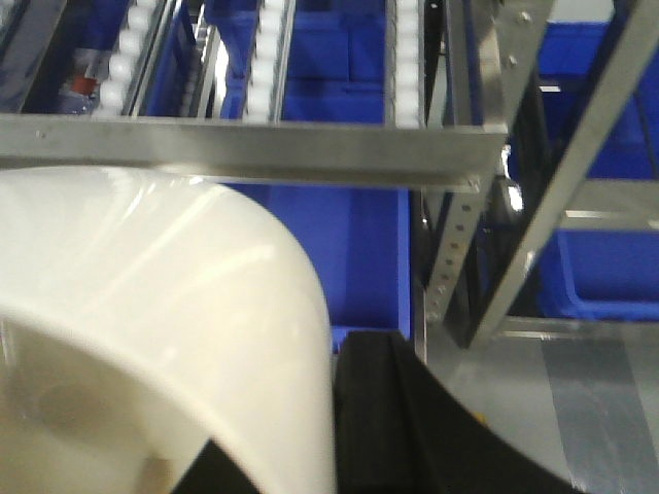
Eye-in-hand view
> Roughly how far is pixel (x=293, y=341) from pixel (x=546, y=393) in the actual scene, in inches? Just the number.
50
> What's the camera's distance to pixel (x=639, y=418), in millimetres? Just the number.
1151
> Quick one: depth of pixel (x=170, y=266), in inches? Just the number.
3
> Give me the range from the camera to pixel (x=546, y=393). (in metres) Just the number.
1.19
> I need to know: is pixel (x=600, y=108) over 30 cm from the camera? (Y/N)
Y
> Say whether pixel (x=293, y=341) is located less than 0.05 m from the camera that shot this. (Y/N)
N
